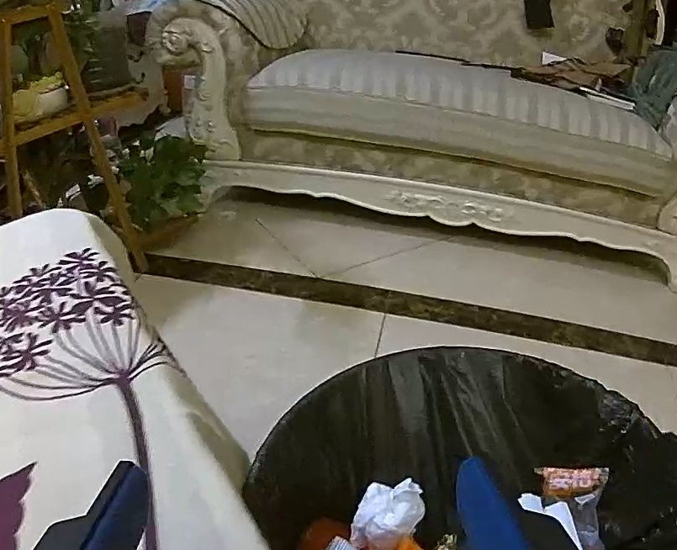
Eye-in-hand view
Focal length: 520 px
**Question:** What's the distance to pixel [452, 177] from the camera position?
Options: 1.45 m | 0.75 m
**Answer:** 1.45 m

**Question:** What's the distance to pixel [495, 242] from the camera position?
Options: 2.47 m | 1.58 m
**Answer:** 1.58 m

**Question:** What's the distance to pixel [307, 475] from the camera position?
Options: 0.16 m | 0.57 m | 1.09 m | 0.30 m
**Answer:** 0.30 m

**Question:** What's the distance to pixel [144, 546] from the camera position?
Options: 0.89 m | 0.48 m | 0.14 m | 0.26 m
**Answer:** 0.14 m

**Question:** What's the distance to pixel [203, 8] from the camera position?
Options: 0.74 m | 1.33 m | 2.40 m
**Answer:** 1.33 m

